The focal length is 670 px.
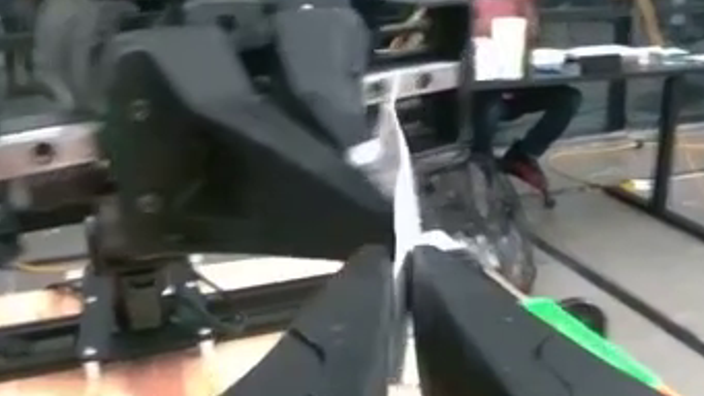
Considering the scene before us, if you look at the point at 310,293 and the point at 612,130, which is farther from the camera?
the point at 612,130

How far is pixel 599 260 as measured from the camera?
280.7 centimetres

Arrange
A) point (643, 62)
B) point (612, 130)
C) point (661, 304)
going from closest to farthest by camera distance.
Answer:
point (661, 304) < point (643, 62) < point (612, 130)

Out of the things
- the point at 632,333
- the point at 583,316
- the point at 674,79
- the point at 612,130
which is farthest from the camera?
the point at 612,130

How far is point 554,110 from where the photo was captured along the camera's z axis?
278.2cm

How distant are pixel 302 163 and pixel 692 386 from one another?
218.3 cm

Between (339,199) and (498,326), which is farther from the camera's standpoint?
(339,199)

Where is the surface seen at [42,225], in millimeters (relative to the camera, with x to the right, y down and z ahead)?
(-80, 7, 173)

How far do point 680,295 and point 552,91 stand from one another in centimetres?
91.6

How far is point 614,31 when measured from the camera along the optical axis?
394.8 cm

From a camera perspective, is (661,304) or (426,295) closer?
(426,295)

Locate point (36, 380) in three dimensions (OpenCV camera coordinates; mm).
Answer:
(-290, 167, 619)

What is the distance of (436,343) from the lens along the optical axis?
8.5cm

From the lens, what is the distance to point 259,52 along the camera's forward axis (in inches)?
7.47

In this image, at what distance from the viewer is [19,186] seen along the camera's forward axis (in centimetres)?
16.3

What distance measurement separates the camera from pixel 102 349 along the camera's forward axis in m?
0.64

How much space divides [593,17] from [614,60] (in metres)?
1.35

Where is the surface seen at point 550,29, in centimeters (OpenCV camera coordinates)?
(114.5, -97.5, 382.9)

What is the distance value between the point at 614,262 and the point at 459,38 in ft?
9.10

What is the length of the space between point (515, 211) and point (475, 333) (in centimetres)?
239.3

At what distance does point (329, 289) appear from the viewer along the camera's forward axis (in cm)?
8.7

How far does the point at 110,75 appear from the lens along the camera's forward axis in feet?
0.51

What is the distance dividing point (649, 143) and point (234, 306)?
4038 millimetres
